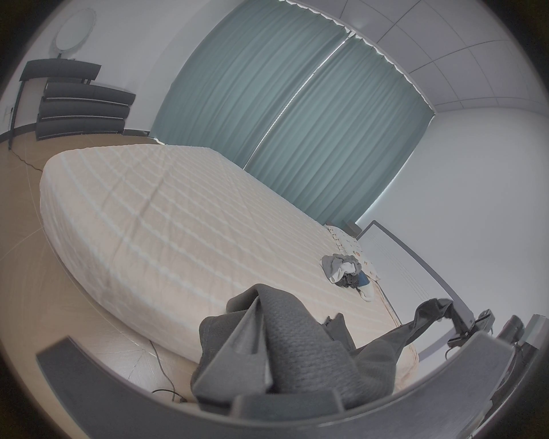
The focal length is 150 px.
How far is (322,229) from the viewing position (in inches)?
60.68

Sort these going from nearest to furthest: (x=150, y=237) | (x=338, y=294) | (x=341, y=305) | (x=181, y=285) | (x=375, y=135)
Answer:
(x=181, y=285)
(x=150, y=237)
(x=341, y=305)
(x=338, y=294)
(x=375, y=135)

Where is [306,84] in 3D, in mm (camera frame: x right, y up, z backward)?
(384, 1621, -1376)

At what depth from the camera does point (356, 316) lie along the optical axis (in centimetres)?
57.1

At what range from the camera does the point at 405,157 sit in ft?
5.187

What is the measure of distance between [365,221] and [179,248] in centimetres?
208.4

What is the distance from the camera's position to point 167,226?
36.2 cm

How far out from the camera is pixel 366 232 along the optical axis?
1642mm

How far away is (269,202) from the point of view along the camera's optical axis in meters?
1.134

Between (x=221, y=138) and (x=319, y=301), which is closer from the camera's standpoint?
(x=319, y=301)

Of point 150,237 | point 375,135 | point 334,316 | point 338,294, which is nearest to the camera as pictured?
point 150,237

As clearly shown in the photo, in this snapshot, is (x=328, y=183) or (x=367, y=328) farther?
(x=328, y=183)

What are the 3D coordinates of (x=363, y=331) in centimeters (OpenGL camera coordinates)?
(40.0, -49.9, -49.9)

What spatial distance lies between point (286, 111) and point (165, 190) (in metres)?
1.686

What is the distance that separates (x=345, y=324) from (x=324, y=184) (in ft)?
5.485

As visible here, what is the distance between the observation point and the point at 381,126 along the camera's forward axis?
1.471 meters

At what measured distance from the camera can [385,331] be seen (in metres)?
0.587

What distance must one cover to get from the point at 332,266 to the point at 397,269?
2.739ft

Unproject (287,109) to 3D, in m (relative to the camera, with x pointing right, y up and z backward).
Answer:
(0.157, 1.309, -1.525)

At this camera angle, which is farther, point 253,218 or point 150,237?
point 253,218

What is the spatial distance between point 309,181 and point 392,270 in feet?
4.462

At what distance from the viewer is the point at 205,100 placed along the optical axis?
1509 millimetres

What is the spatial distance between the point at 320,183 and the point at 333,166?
28.3 centimetres
